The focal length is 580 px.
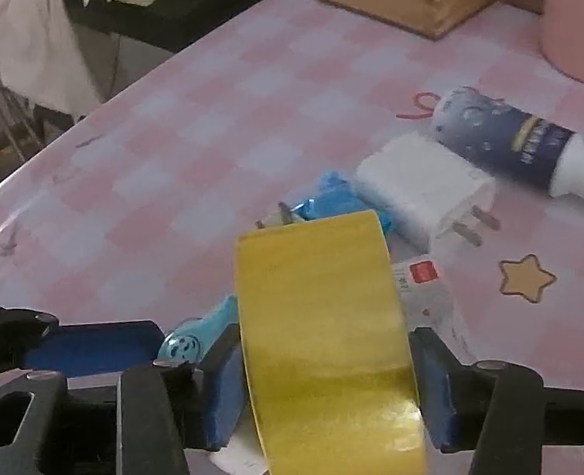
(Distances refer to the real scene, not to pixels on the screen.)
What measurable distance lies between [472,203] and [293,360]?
152mm

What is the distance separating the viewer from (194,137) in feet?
1.13

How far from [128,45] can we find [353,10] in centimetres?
26.9

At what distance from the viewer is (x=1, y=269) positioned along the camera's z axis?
0.30 metres

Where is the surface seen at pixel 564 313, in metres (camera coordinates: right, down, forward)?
(0.116, 0.034, 0.226)

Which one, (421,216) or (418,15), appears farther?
(418,15)

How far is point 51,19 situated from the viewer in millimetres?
567

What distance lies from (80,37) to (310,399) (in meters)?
0.58

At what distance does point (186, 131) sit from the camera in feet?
1.14

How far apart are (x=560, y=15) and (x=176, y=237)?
259mm

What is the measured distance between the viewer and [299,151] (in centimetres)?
31.9

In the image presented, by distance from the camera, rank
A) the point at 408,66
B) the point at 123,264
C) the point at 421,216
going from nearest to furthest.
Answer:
the point at 421,216
the point at 123,264
the point at 408,66

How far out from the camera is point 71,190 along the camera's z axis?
33.2cm

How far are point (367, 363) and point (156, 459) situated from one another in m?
0.07

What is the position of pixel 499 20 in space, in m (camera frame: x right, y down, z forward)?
(0.149, -0.156, 0.377)

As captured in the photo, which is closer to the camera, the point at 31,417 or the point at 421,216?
the point at 31,417

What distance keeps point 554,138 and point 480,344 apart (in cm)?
10.3

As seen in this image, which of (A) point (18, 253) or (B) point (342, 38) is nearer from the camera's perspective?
(A) point (18, 253)

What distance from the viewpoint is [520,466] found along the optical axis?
0.06 m

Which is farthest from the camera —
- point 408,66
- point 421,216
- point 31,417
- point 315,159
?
point 408,66

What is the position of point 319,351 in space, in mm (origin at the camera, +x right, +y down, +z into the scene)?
(6, 25, 127)

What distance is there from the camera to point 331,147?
0.32 metres

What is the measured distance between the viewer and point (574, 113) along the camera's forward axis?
0.998ft
